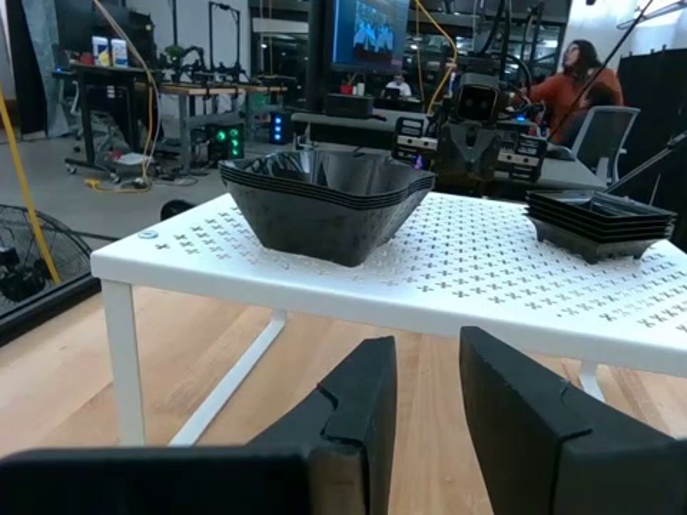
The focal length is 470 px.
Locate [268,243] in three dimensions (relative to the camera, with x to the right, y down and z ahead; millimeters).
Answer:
(-45, -8, 285)

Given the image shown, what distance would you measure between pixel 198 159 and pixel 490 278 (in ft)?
15.904

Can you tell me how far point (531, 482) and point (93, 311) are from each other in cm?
50.4

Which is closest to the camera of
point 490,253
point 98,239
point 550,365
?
point 490,253

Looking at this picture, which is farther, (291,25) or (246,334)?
(291,25)

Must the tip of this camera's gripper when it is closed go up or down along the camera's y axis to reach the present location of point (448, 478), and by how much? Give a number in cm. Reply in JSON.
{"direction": "down", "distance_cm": 13.0}

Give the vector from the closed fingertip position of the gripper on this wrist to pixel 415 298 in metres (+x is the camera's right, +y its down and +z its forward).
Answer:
(0.018, 0.001, 0.126)

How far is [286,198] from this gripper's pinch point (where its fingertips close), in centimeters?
16.7

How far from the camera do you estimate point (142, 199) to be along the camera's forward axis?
3757 mm

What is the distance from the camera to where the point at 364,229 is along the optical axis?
256mm

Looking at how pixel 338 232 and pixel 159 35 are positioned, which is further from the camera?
pixel 159 35

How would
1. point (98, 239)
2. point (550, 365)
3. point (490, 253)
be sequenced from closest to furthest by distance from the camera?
point (490, 253), point (550, 365), point (98, 239)

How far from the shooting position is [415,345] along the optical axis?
0.458 metres

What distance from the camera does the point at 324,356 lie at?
1.421 ft

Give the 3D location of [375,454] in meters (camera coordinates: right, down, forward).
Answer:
(0.005, 0.029, 0.068)

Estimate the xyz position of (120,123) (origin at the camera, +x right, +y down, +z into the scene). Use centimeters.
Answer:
(-188.7, -114.0, 409.9)

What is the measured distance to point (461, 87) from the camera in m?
0.550

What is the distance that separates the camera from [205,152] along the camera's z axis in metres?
4.773

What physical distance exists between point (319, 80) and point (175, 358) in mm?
1048

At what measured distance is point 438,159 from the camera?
0.544 metres

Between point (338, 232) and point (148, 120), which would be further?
point (148, 120)

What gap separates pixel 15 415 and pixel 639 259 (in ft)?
1.486

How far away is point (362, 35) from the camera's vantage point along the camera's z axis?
136.3 centimetres

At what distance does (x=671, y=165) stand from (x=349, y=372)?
0.821 m

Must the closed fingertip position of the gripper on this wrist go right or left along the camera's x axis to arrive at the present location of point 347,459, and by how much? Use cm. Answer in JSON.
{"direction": "left", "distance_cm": 1.9}

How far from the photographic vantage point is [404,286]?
245 millimetres
